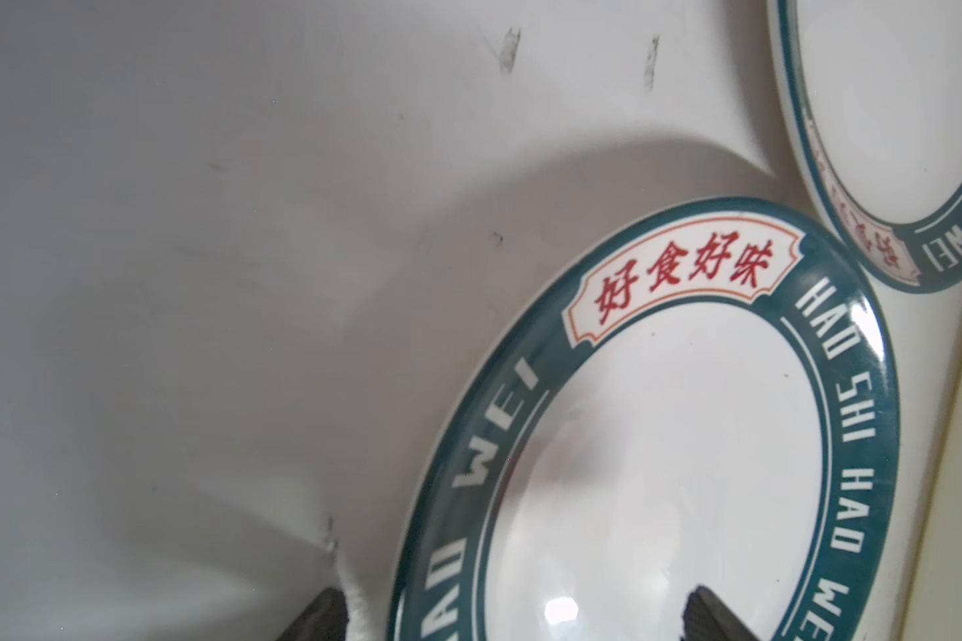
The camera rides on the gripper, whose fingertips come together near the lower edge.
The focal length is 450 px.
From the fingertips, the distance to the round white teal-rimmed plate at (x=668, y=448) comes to 65 millimeters.
